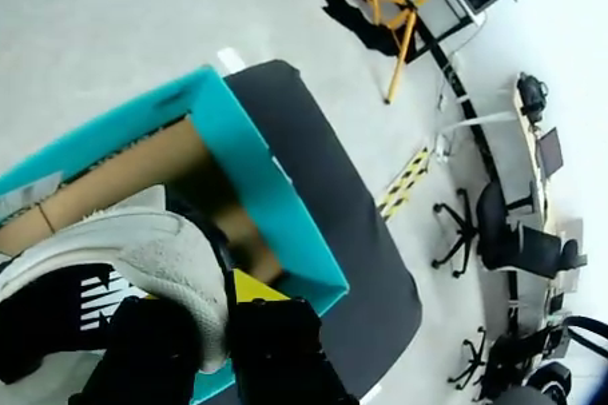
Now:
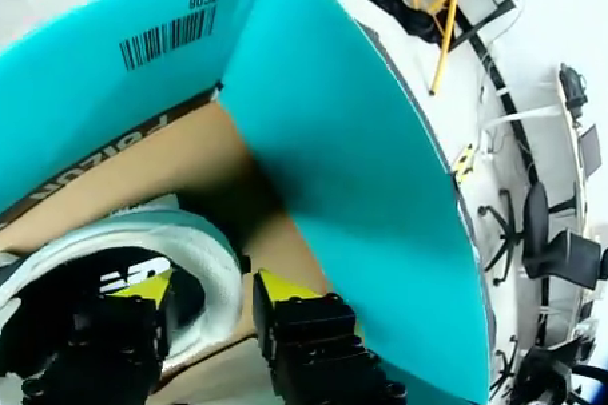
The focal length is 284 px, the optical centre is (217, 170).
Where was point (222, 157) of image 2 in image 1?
[192, 150]
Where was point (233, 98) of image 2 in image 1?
[198, 119]
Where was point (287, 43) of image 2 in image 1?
[217, 102]
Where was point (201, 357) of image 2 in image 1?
hidden
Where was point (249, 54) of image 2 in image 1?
[204, 102]
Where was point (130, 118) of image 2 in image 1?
[149, 129]
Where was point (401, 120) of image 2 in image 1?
[252, 131]
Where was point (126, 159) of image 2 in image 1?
[141, 151]
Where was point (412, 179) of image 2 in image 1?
[261, 152]
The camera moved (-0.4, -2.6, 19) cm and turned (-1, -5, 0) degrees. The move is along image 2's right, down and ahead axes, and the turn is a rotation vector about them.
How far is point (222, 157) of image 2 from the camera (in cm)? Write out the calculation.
In image 1: (192, 150)
Lens distortion: small
Without the rotation = (192, 150) rotated by (1, 5, 0) degrees = (217, 145)
Parallax in y = 145 - 157 = -12 px
Pixels from centre = 145 - 170 = -25 px
Depth = (focal length * move down - pixels from centre * move ahead) / parallax = (284 * (-2.6) - (-25) * 19) / (-12) = (-738.4 - (-475)) / (-12) = -263.4 / (-12) = 21.9 cm
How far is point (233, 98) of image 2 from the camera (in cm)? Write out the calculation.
In image 1: (198, 119)
Lens distortion: small
Without the rotation = (198, 119) rotated by (1, 5, 0) degrees = (223, 114)
Parallax in y = 114 - 98 = 16 px
Pixels from centre = 114 - 170 = -56 px
Depth = (focal length * move down - pixels from centre * move ahead) / parallax = (284 * (-2.6) - (-56) * 19) / 16 = (-738.4 - (-1064)) / 16 = 325.6 / 16 = 20.4 cm
